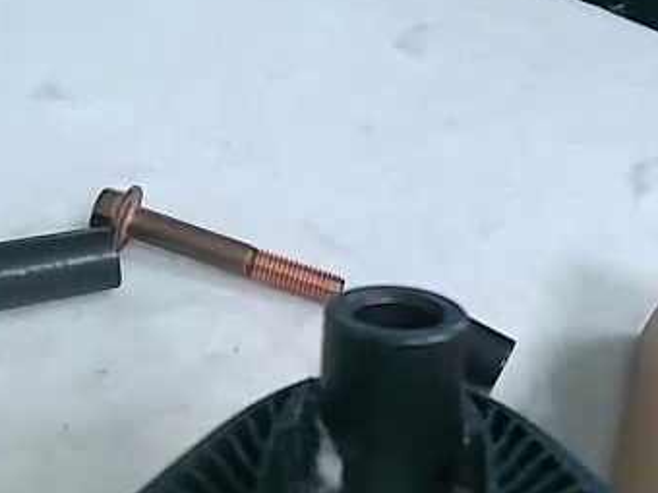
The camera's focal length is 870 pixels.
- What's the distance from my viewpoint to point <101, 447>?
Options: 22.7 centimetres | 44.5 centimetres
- 22.7 centimetres
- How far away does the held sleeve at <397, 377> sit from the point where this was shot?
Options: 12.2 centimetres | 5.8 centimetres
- 12.2 centimetres
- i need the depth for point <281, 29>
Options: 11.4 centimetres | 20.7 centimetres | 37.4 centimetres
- 37.4 centimetres
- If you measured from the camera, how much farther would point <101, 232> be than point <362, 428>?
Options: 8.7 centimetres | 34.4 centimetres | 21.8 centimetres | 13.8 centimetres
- 13.8 centimetres
